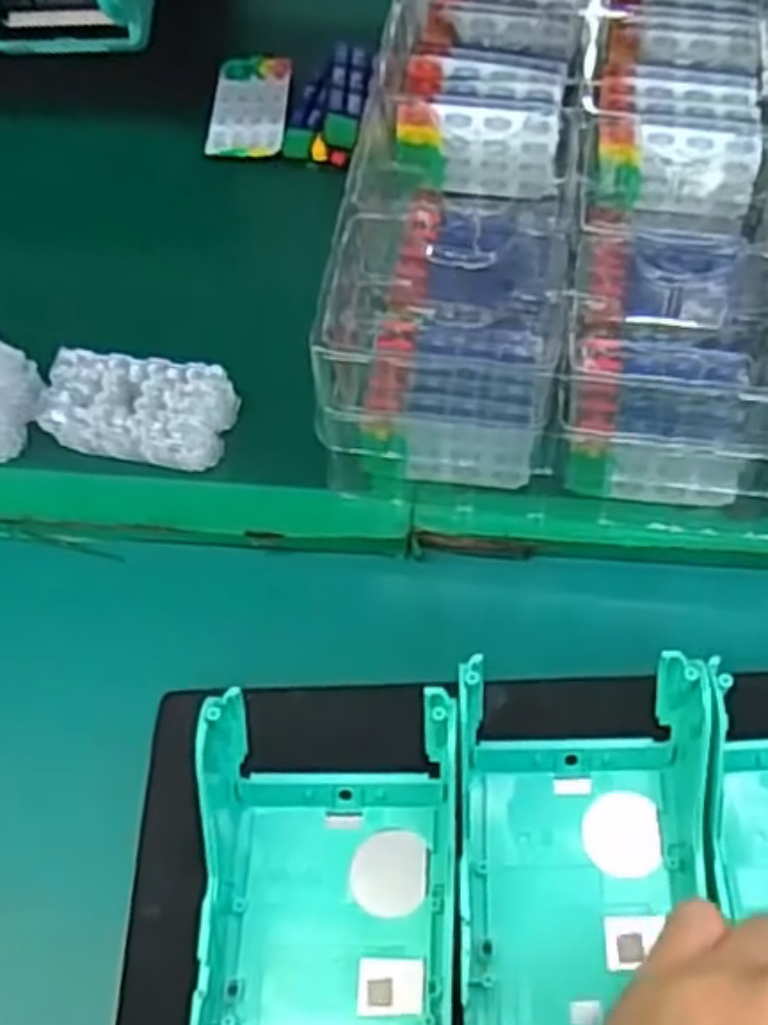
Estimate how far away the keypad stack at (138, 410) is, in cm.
40.5
